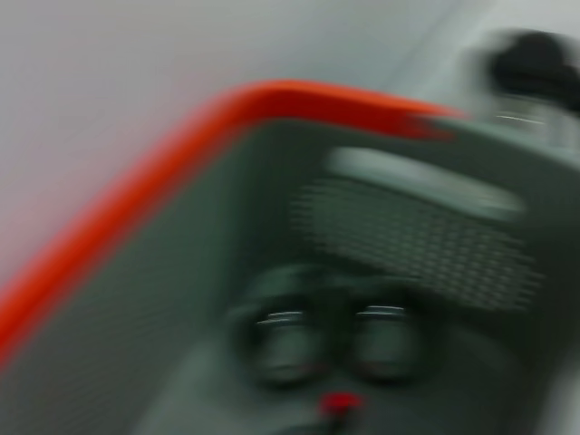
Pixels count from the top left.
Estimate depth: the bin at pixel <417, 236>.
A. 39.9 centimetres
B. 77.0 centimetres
A
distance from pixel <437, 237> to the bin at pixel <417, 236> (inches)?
0.6 inches
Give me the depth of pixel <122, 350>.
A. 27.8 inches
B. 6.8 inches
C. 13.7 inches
C
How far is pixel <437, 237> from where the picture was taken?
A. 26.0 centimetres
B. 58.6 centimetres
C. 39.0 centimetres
C
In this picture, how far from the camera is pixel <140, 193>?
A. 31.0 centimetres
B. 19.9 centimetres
A
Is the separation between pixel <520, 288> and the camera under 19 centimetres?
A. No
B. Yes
A
